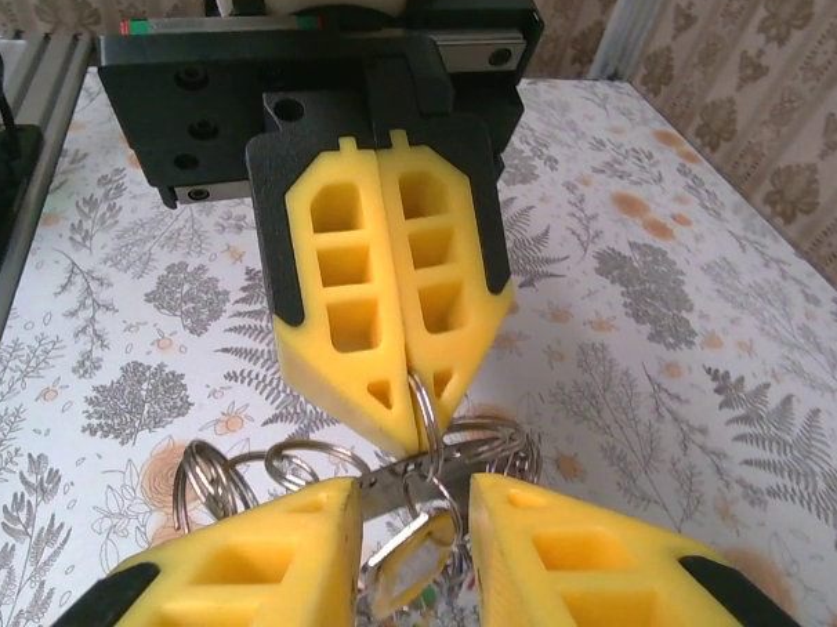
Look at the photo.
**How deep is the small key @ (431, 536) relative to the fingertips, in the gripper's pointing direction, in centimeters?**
1.1

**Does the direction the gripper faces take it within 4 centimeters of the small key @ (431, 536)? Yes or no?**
Yes

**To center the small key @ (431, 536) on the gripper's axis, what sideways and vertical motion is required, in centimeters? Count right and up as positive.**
0.3, -2.1

